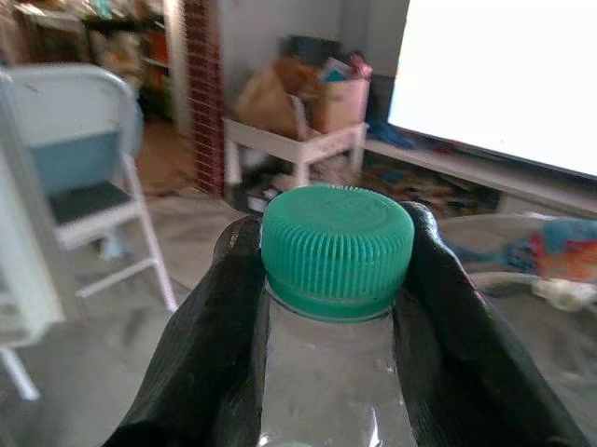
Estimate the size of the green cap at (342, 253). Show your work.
Real span ≈ 2.8 cm
Opposite edges: (262, 249), (410, 258)
Span in the image = √((410 - 262)² + (258 - 249)²) = 148 px
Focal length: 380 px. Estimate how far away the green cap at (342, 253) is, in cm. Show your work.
Distance = focal length × real span / span in the image = 380 × 2.8 / 148 = 7.2 cm
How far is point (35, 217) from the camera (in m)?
0.658
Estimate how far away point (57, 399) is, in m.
0.890
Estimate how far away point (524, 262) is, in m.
1.159
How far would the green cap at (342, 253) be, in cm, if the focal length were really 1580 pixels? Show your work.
Distance = focal length × real span / span in the image = 1580 × 2.8 / 148 = 29.9 cm
